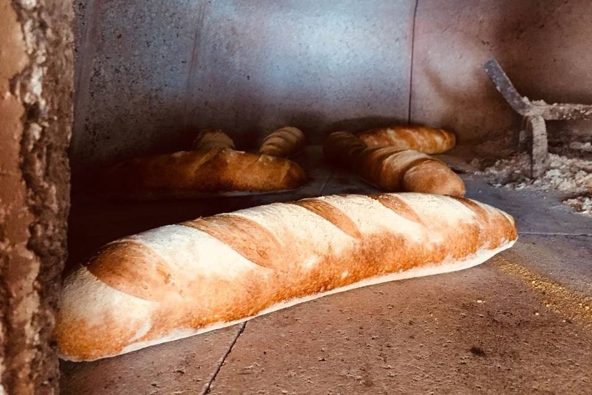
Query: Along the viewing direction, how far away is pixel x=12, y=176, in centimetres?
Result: It's roughly 44.4 centimetres from the lens.
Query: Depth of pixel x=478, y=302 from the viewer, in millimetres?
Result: It's 643 millimetres away.
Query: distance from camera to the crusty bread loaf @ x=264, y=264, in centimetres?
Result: Maybe 61.4 centimetres.
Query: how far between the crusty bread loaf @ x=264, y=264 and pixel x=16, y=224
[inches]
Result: ~9.0 inches
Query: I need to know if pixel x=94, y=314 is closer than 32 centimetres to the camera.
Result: No
